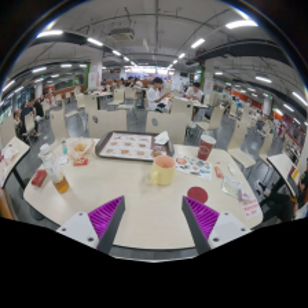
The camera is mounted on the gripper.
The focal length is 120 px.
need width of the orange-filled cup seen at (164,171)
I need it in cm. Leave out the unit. 8.2
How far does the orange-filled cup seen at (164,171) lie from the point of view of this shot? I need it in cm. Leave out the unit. 43.1
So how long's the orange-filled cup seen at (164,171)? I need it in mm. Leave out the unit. 117
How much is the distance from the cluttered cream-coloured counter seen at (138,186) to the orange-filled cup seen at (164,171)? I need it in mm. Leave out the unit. 123
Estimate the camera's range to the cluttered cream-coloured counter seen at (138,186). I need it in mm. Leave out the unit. 461
